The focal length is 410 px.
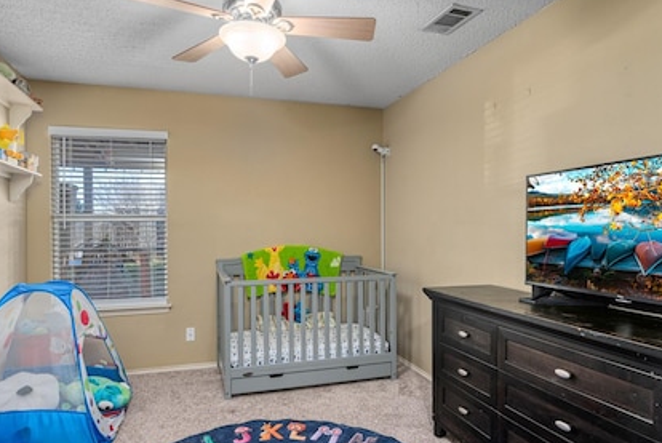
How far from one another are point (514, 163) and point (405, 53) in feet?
3.38

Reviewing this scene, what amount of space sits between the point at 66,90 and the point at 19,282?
1.56 meters

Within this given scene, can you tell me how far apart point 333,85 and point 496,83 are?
4.22 ft

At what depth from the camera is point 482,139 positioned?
9.26ft

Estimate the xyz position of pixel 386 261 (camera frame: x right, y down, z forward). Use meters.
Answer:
(0.52, 0.40, 4.10)

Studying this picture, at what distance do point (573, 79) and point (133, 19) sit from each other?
92.7 inches

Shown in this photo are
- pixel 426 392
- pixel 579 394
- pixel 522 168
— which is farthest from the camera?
pixel 426 392

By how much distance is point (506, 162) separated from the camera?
2619 mm

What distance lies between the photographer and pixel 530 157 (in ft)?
8.06

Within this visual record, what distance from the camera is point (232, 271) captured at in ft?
12.0

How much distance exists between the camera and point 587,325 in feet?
5.27

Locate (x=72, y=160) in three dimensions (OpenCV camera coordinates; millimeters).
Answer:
(-2121, -496, 3236)

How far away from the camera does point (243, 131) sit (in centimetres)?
371

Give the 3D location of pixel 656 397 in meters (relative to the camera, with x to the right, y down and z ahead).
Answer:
(1.00, 0.55, 1.35)

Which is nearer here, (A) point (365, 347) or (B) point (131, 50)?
(B) point (131, 50)

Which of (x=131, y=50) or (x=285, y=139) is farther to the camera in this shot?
(x=285, y=139)

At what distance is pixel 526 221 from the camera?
90.0 inches

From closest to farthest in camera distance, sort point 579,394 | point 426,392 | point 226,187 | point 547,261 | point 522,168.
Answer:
point 579,394
point 547,261
point 522,168
point 426,392
point 226,187

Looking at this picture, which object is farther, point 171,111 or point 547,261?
point 171,111

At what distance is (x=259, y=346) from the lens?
10.2 ft

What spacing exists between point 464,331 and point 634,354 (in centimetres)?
86

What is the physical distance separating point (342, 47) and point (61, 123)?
2.31m

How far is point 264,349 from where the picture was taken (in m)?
2.96
